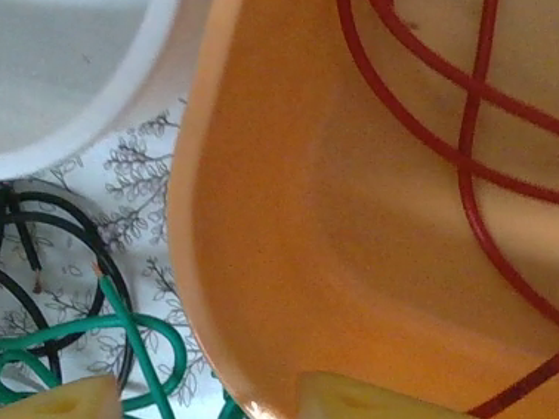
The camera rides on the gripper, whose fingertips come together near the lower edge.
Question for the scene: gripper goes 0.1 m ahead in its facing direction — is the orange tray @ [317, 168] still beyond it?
no
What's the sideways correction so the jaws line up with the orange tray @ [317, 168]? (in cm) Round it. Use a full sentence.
The side offset from the fingertips to the orange tray @ [317, 168] works out to 3 cm right.
